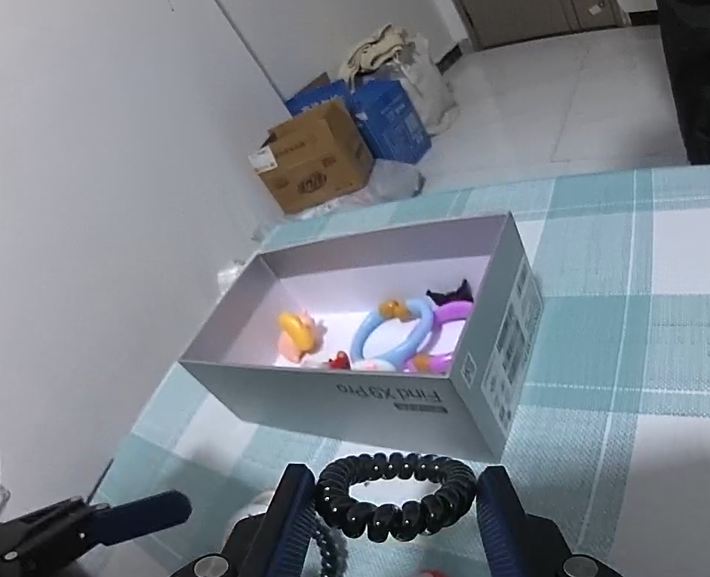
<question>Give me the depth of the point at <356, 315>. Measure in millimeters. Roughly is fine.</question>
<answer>310 millimetres.</answer>
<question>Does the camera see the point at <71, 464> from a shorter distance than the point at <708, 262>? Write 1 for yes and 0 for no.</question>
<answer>0</answer>
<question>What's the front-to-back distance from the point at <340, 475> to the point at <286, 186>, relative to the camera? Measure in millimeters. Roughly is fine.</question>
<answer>1138 millimetres.</answer>
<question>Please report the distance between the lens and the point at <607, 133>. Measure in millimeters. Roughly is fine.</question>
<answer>1115 millimetres.</answer>
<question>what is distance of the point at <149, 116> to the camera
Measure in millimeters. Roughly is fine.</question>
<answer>1059 millimetres.</answer>
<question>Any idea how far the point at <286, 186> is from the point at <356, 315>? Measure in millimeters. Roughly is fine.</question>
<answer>1012 millimetres.</answer>
